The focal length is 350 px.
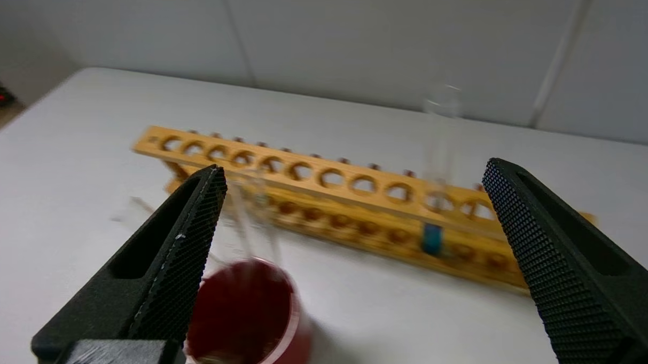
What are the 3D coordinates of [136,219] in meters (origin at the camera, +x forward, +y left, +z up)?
(0.412, 0.222, -0.044)

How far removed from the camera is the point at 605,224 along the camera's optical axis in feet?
1.071

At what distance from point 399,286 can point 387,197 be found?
9.3 centimetres

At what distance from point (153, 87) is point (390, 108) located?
1.335 ft

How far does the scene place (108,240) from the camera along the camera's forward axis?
1.303 feet

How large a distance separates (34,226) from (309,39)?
16.24 inches

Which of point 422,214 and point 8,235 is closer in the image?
point 422,214

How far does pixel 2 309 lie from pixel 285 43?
43.5 cm

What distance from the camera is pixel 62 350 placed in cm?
6.4

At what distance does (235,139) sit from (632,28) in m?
0.434

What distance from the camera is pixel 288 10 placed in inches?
16.64

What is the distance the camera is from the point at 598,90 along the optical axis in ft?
1.159

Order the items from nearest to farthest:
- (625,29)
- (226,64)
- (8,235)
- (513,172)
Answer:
(513,172) → (625,29) → (8,235) → (226,64)

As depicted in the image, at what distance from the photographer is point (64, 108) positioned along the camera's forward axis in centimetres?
59.7

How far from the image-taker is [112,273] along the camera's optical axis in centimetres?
8.0

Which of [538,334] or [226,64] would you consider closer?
[538,334]

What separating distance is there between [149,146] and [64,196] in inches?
7.78

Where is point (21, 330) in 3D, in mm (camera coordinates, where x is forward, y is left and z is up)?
(339, 296, -145)

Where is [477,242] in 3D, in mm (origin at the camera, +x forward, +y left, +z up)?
(317, -142, -56)

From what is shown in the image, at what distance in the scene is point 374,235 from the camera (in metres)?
0.339

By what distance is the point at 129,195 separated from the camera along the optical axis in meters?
0.440

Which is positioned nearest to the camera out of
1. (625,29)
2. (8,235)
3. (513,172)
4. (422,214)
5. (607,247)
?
(607,247)
